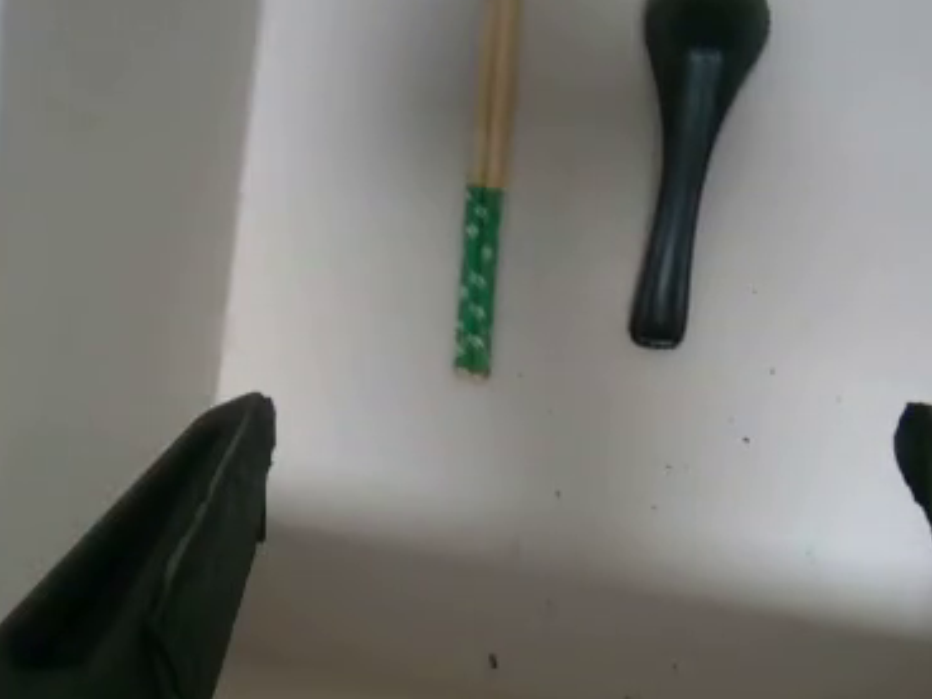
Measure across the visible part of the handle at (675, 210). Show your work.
Real span ≈ 10.9 cm
Endpoints: (654, 348), (701, 48)
Apparent span = sqrt((701 - 654)^2 + (348 - 48)^2) = 304 px
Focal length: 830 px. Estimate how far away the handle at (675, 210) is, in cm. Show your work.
Distance from the camera = focal length * real span / apparent span = 830 * 10.9 / 304 = 29.8 cm
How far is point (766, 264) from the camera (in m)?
0.32
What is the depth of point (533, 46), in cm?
31.9
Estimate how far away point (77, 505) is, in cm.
25.9
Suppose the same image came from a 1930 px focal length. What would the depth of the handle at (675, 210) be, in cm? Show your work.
Distance from the camera = focal length * real span / apparent span = 1930 * 10.9 / 304 = 69.2 cm
